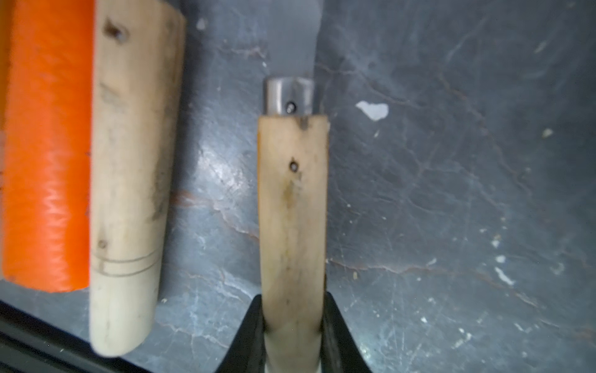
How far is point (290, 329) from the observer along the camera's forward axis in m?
0.070

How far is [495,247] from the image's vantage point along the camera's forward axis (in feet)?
0.303

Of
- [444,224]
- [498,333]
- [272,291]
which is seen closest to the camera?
[272,291]

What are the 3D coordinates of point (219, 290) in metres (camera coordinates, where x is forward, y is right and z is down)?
(0.106, -0.037, 0.050)

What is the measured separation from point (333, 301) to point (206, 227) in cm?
6.1

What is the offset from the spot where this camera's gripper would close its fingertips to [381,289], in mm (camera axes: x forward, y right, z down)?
(7, 43, -3)

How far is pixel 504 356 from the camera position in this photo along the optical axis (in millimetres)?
115

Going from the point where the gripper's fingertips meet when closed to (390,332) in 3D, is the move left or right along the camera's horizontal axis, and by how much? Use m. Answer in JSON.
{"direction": "right", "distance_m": 0.052}

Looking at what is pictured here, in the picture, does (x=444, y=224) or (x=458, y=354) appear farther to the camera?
(x=458, y=354)

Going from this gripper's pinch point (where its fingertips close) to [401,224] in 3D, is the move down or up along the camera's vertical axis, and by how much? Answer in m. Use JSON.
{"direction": "up", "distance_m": 0.035}

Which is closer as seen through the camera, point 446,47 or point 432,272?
point 446,47

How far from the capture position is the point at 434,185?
8.4cm

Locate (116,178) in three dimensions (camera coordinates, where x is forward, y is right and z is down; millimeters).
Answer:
(65, -55, -2)

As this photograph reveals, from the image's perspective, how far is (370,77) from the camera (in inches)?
2.84

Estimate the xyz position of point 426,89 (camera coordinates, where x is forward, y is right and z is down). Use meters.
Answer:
(0.073, 0.047, -0.031)

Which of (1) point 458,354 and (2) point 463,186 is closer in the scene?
(2) point 463,186

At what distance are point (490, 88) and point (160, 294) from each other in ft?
0.543

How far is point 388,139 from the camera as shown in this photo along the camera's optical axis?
3.10 inches

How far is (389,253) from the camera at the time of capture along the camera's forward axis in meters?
0.095

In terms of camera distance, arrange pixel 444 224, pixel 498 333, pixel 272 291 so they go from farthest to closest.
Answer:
pixel 498 333
pixel 444 224
pixel 272 291

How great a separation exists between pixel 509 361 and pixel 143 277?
0.192 metres

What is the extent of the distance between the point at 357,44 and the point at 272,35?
0.028 meters

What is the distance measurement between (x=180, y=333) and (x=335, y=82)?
0.144 meters

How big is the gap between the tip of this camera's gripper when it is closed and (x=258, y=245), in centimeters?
3.0

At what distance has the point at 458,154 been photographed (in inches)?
3.13

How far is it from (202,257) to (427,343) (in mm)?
127

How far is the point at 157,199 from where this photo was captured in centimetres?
7.4
